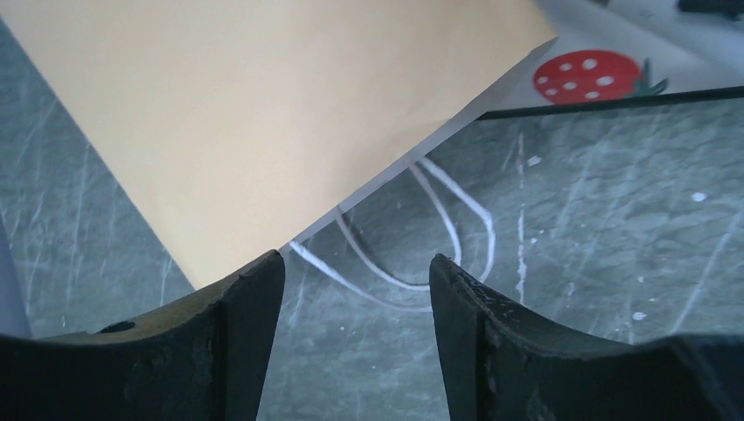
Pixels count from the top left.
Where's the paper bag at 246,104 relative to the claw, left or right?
left

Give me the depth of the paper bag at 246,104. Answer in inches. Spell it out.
seven inches

